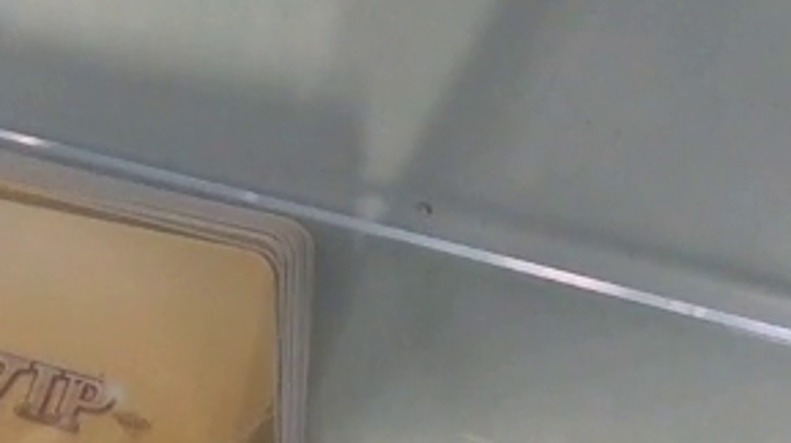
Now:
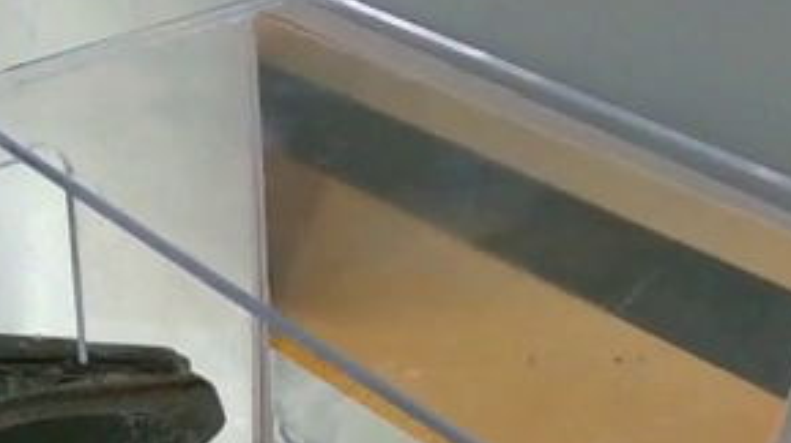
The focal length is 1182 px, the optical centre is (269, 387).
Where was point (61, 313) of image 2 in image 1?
out of view
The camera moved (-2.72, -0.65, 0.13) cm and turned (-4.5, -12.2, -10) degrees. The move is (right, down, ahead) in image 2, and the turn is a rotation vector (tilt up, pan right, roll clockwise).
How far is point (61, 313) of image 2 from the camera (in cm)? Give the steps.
Match in image 1: out of view, so can't triangulate
Depth ≈ 26.3 cm
